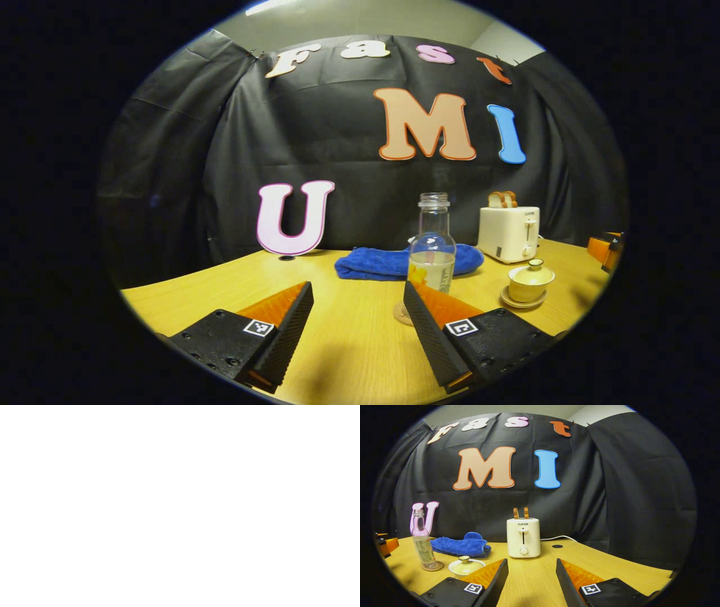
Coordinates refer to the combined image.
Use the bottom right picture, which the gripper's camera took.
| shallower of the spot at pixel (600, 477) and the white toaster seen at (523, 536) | the white toaster seen at (523, 536) |
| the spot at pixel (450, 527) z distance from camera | 52.5 cm |
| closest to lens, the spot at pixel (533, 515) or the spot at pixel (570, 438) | the spot at pixel (533, 515) |
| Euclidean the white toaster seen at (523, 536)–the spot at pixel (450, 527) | 53.5 cm |
